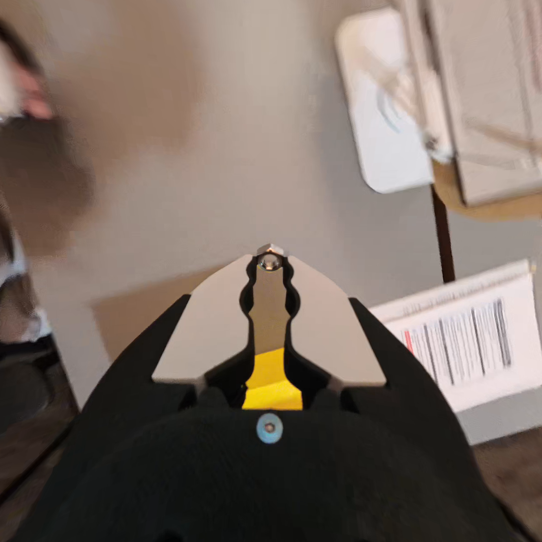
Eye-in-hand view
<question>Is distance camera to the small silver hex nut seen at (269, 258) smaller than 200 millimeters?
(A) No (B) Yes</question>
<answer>B</answer>
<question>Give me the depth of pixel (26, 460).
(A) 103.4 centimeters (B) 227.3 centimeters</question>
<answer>A</answer>
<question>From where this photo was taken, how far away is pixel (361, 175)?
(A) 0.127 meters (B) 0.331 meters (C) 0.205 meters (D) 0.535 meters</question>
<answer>B</answer>
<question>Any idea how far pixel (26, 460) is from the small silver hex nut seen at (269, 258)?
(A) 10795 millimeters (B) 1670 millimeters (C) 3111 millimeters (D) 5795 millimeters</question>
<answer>B</answer>
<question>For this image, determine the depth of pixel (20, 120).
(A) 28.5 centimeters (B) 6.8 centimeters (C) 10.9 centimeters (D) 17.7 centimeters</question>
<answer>A</answer>
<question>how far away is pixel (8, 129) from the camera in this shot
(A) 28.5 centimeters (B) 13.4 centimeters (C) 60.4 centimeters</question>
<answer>A</answer>
